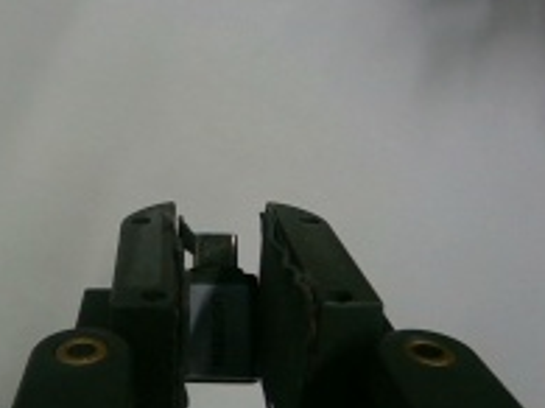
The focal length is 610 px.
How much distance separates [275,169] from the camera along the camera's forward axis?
24.1 centimetres

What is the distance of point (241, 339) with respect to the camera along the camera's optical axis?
8.8 cm

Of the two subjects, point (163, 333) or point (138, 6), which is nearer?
point (163, 333)

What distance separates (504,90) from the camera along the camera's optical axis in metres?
0.283

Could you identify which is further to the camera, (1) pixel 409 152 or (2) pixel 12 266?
(1) pixel 409 152

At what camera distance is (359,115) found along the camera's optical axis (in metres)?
0.261

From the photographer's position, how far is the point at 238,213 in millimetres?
228

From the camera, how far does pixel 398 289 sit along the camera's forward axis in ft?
0.744

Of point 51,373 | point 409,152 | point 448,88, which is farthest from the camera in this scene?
point 448,88

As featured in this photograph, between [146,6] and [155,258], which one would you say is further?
[146,6]

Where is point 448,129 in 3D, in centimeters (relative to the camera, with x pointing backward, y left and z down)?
(-26.7, -7.0, -3.0)

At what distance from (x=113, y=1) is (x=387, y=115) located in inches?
5.06

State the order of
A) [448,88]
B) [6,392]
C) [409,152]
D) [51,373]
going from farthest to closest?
1. [448,88]
2. [409,152]
3. [6,392]
4. [51,373]

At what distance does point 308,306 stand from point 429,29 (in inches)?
9.61

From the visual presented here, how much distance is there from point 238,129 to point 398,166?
0.211ft

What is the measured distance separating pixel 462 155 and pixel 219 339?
7.77 inches

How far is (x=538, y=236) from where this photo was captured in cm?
25.1

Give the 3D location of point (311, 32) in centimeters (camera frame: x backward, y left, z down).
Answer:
(-27.9, -1.6, -7.5)

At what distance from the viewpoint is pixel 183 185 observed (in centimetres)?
22.9

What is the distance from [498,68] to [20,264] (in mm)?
219

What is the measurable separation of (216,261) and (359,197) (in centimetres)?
15.6

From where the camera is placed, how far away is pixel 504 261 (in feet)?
0.794

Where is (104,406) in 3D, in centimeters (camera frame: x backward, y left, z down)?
(-5.9, 1.7, 2.1)
